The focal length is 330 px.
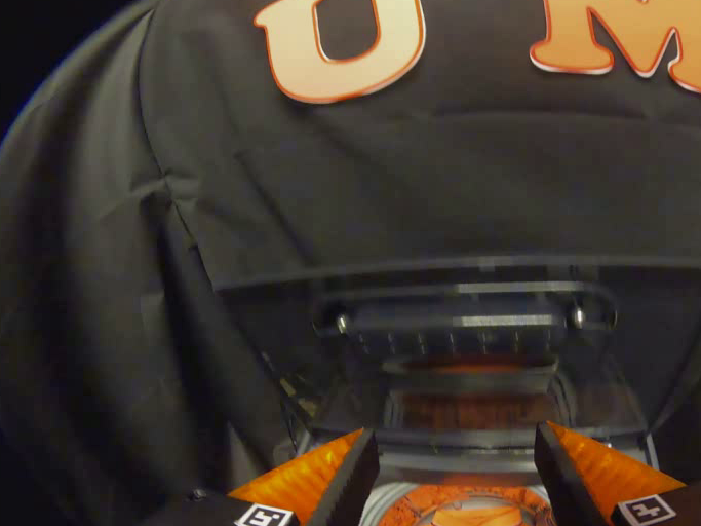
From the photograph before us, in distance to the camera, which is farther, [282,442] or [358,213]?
[282,442]

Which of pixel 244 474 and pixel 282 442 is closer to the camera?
pixel 244 474

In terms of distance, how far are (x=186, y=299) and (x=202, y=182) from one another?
29.1cm

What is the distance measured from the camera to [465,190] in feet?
1.63

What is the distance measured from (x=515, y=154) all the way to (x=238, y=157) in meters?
0.53

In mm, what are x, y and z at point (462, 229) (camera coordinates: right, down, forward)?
(186, -67, 537)

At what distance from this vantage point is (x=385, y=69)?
1.434ft

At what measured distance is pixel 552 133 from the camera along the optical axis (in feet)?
1.26

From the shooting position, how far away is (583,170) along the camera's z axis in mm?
390

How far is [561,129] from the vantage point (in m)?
0.38

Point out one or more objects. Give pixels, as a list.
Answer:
- lid (475, 330)

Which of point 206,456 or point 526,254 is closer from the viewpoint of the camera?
point 526,254

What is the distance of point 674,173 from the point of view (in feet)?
1.00

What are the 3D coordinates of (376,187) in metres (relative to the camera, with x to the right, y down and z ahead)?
(0.039, -0.150, 0.564)

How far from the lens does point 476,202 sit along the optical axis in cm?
50.0

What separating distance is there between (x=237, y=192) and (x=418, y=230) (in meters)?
0.40

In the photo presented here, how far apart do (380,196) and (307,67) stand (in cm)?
31.6

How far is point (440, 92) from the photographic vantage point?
1.398 feet
